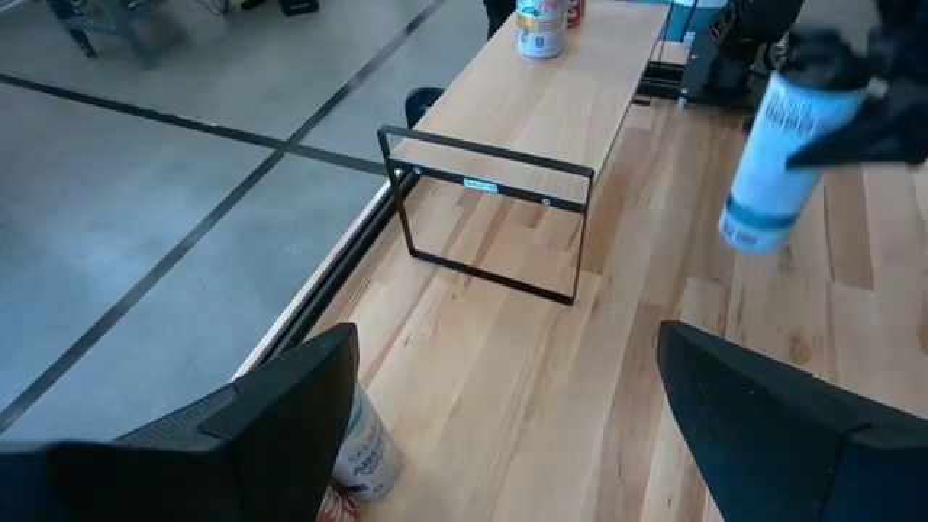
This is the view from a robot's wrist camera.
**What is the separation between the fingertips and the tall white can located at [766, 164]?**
335 millimetres.

